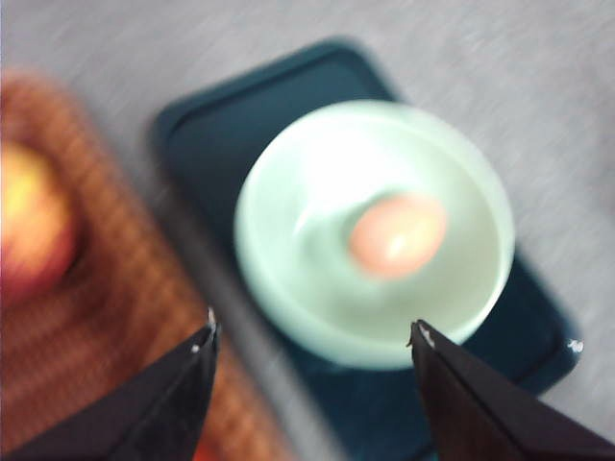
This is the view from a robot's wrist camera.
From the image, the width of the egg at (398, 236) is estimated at 2.4 inches.
